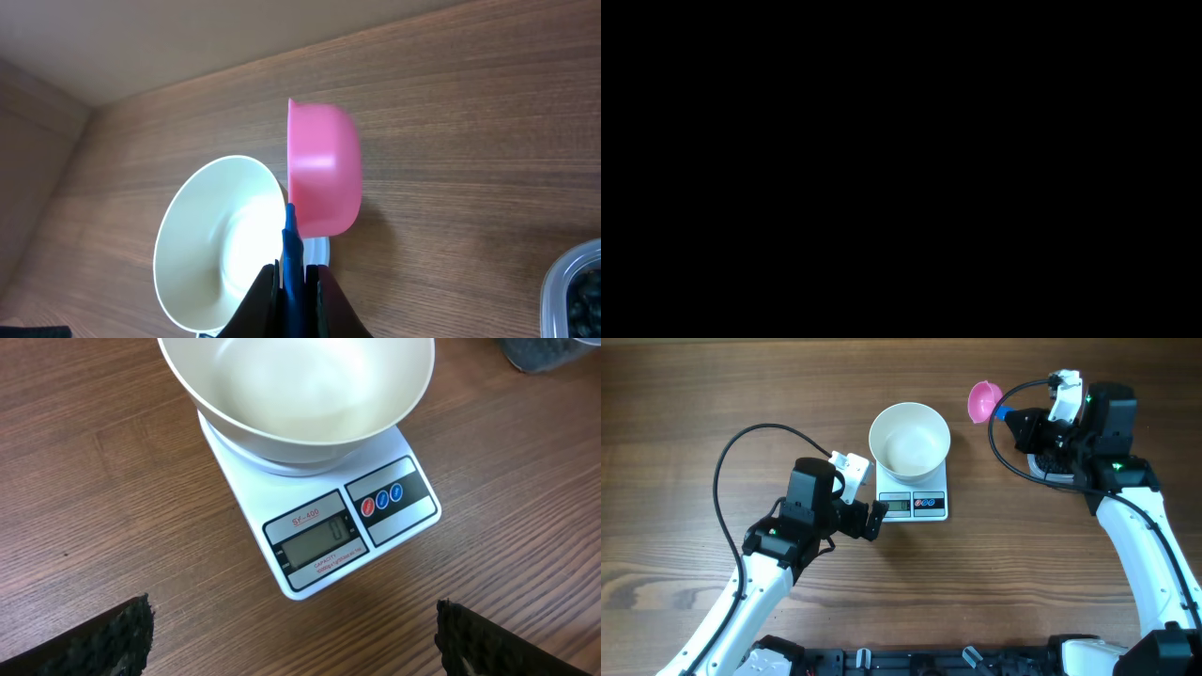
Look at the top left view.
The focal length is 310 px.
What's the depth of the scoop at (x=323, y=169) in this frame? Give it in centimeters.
12.9 centimeters
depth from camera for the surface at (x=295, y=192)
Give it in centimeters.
12.9 centimeters
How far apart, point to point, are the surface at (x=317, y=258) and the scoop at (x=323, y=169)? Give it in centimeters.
20.2 centimeters
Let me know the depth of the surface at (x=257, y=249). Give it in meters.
0.335 meters
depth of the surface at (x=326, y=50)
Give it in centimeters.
46.1 centimeters
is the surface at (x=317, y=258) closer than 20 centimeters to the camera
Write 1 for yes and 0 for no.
0
